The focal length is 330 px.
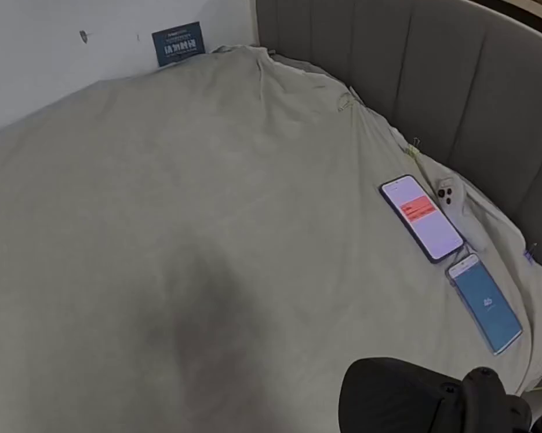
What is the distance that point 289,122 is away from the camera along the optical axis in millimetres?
703

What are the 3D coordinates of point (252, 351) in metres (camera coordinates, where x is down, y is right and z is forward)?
(0.168, -0.016, 0.394)

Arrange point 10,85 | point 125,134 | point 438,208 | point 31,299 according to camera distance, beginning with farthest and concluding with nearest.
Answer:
point 10,85 > point 125,134 > point 438,208 > point 31,299

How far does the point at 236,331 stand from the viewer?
0.41 m

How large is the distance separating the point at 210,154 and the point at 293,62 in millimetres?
441

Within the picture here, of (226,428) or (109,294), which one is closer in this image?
(226,428)

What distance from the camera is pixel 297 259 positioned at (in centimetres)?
48.5

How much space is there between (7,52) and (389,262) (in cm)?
114.7

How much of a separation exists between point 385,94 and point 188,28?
0.73 m

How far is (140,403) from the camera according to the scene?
1.094ft

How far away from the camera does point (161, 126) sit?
2.335 ft

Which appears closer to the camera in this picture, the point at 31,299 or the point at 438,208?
the point at 31,299

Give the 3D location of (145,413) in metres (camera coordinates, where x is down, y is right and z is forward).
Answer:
(0.237, -0.131, 0.326)

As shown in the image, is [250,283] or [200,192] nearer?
[250,283]

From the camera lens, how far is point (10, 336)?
0.35 m

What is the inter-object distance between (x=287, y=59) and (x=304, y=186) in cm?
53.1

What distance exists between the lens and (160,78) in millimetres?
913

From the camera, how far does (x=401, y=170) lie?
0.60 metres

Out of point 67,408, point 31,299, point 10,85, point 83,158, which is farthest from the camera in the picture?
point 10,85

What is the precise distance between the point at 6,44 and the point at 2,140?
0.32 m

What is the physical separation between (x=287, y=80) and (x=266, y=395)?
727 mm

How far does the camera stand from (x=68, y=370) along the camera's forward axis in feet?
1.12

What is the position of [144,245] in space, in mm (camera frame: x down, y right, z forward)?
(46, -196, 485)
